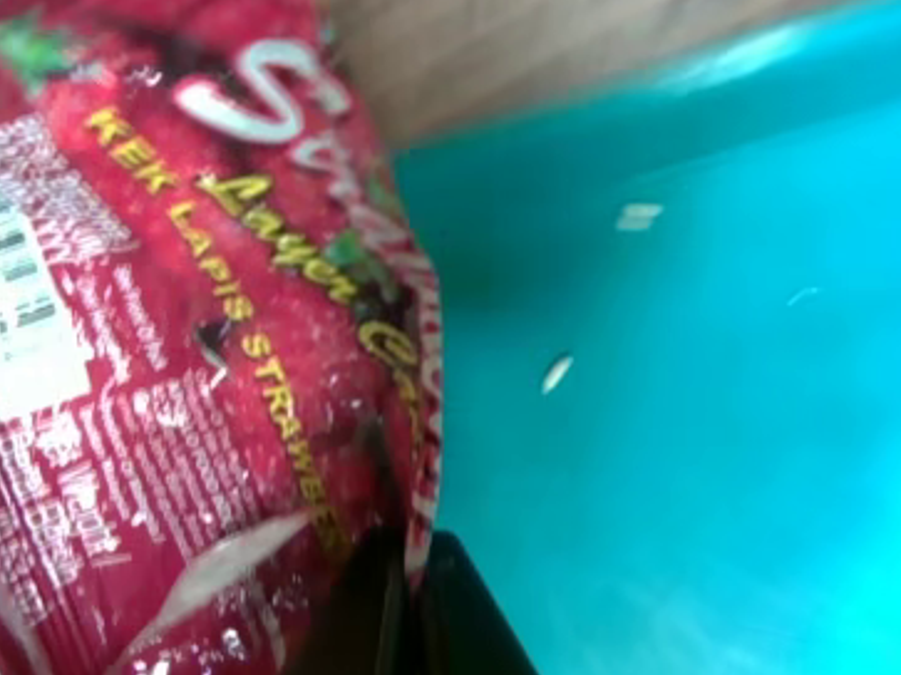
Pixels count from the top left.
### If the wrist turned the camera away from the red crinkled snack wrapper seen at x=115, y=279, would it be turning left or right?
Right.

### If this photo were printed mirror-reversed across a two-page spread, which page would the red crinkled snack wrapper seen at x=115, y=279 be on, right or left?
Right.

